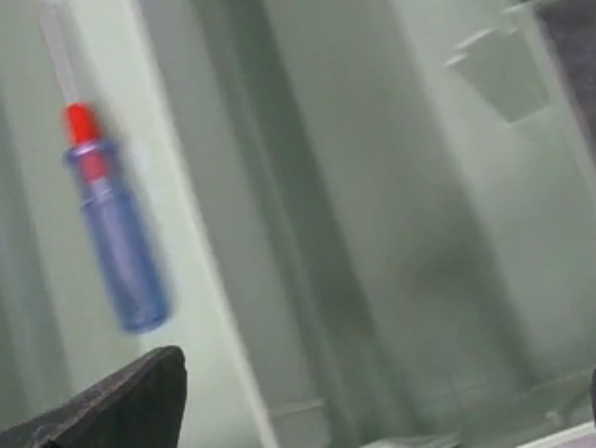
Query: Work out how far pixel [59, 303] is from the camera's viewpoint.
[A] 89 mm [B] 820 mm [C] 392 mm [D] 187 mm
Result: C
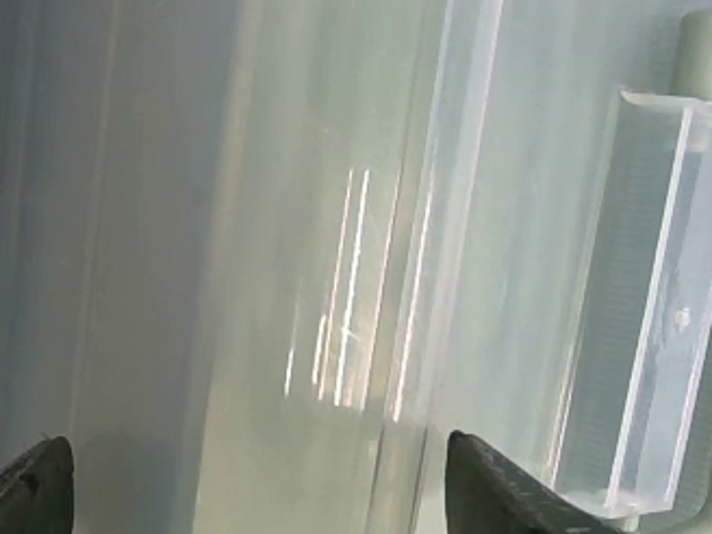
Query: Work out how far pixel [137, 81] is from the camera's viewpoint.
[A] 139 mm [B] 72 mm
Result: A
